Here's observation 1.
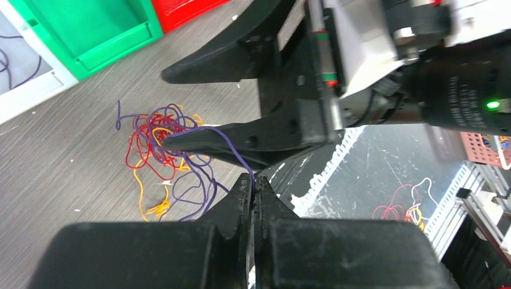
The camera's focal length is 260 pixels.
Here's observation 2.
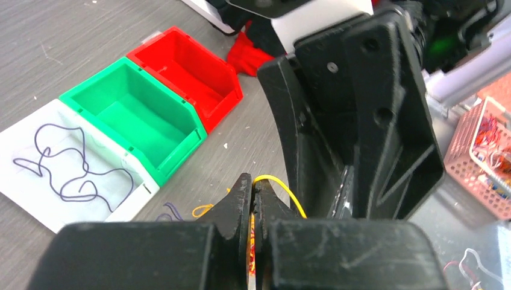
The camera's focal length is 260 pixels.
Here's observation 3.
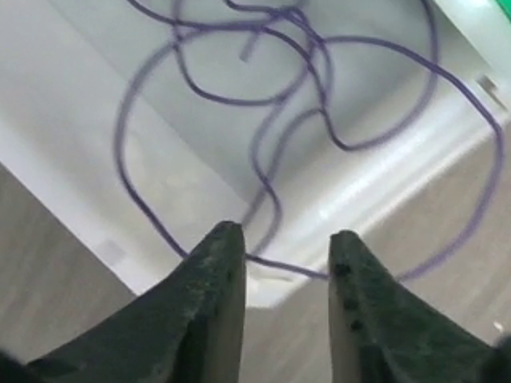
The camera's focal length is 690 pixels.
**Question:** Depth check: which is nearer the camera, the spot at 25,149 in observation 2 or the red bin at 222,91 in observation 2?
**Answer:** The spot at 25,149 in observation 2 is in front.

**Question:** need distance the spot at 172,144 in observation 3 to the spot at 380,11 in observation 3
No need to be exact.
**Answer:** I get 9 cm.

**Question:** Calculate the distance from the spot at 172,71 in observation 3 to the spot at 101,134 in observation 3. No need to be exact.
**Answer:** I get 5 cm.

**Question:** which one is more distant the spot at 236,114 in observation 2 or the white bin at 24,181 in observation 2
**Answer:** The spot at 236,114 in observation 2 is more distant.

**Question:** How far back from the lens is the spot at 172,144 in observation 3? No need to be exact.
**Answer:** Depth: 25 cm.

